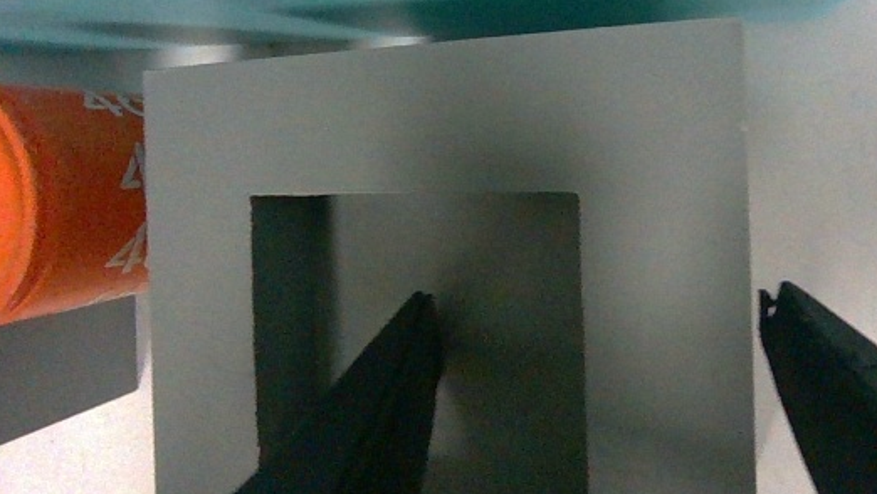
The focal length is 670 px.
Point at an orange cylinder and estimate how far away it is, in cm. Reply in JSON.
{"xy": [61, 152], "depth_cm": 12.6}
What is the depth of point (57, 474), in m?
0.228
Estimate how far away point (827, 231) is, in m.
0.153
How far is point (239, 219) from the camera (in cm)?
10.7
